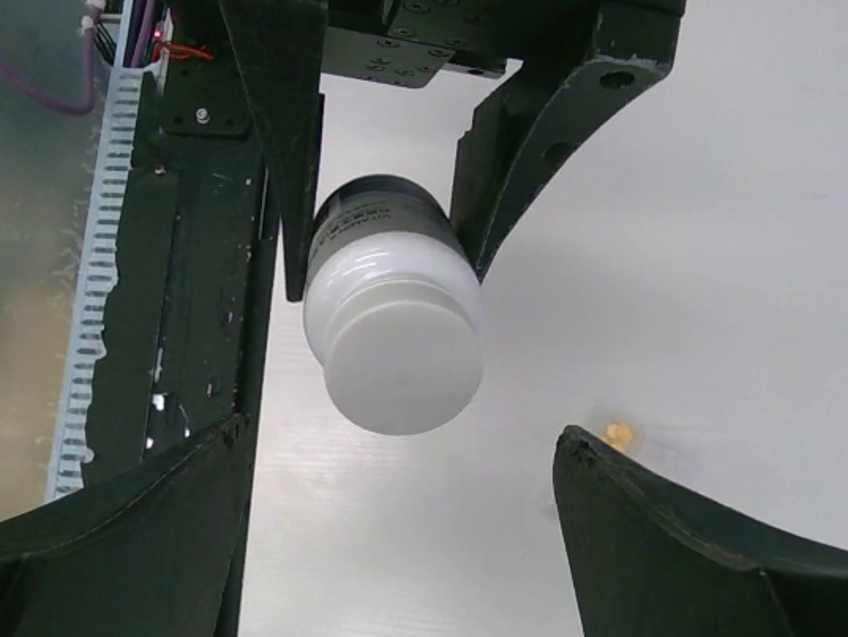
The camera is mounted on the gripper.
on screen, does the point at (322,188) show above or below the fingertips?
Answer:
above
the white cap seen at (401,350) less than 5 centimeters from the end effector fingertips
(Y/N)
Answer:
Y
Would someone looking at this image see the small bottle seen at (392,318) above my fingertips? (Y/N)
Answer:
Y
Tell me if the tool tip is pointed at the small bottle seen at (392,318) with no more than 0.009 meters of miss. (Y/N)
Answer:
N
